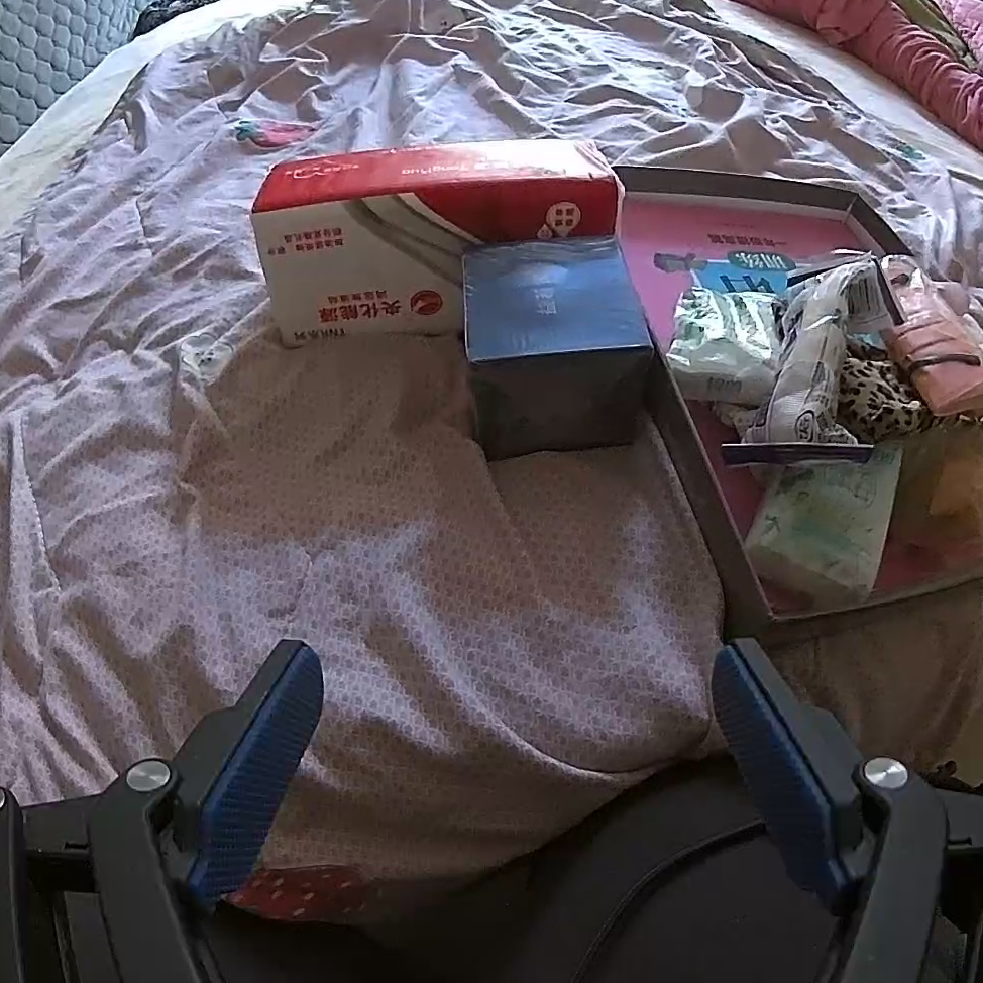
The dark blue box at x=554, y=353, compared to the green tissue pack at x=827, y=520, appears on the left side in the image.
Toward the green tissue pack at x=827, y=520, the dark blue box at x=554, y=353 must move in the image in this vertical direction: down.
